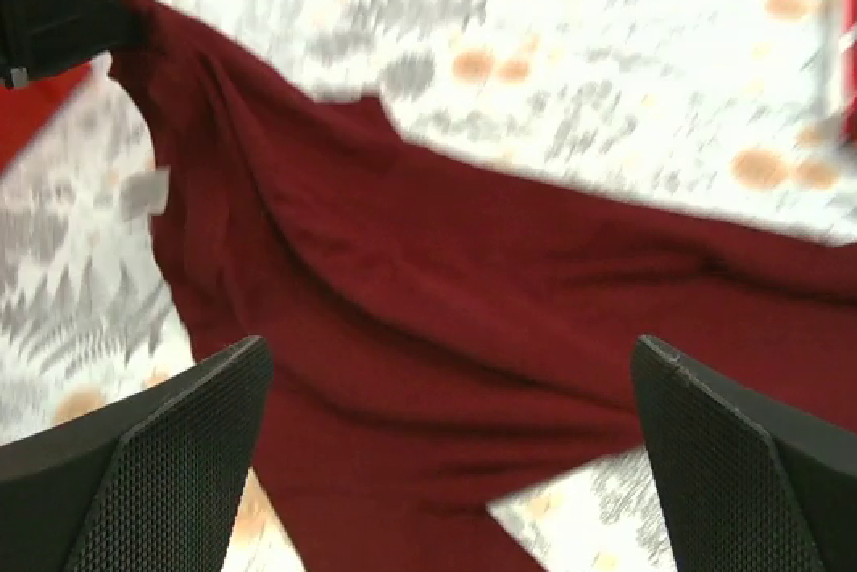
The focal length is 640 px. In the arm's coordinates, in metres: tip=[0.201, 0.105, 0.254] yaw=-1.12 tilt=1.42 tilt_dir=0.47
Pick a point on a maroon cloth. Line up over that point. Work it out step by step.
Maroon cloth: at (451, 310)
Going straight down, the gripper lands at: (514, 525)
Error right in the picture ~ -0.037 m
Error up in the picture ~ 0.140 m
Picture right, in the arm's axes = (cos(yaw), sin(yaw)) = (cos(-1.12), sin(-1.12)) = (0.436, -0.900)
Picture up, in the arm's axes = (-sin(yaw), cos(yaw)) = (0.900, 0.436)
Move = error right * picture right + error up * picture up = -0.037 * (0.436, -0.900) + 0.140 * (0.900, 0.436) = (0.110, 0.094) m
New position = tip + move = (0.201, 0.105) + (0.110, 0.094) = (0.311, 0.199) m
Length of the move = sqrt(0.110**2 + 0.094**2) = 0.145 m
Lined up before the move (within 0.02 m)? 0.145 >= 0.02, so no
